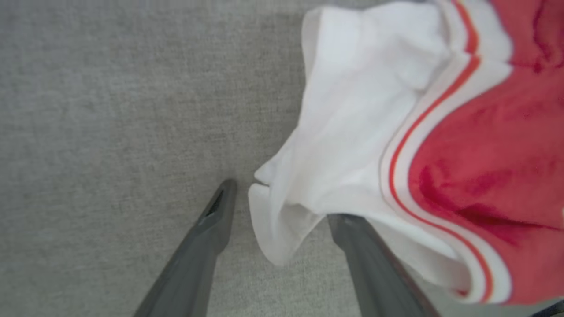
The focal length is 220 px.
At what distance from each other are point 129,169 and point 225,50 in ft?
0.20

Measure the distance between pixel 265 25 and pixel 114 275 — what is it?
12.7cm

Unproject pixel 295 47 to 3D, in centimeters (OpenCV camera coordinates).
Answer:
(0.6, -4.4, 8.8)

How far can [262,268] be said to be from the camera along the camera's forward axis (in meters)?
0.10

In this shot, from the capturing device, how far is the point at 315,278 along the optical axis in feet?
0.35

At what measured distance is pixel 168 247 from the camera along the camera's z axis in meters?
0.09

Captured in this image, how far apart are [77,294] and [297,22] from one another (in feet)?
0.51

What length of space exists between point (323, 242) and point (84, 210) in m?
0.10

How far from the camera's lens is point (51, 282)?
0.09 meters

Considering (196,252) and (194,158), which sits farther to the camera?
(194,158)

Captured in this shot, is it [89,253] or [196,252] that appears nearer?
[196,252]

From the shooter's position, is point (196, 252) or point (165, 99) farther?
point (165, 99)

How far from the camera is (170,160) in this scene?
8.8cm

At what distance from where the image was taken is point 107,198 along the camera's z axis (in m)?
0.09

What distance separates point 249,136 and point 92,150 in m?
0.06

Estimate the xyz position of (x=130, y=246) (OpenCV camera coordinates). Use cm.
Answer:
(-6.6, 4.1, 9.1)

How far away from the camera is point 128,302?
0.10 metres

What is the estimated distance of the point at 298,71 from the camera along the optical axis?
9.0 cm

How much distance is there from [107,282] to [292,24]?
139 mm

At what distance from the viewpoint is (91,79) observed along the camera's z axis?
0.08 metres

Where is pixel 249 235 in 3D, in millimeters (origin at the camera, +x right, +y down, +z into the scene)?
(-14, 37, 97)
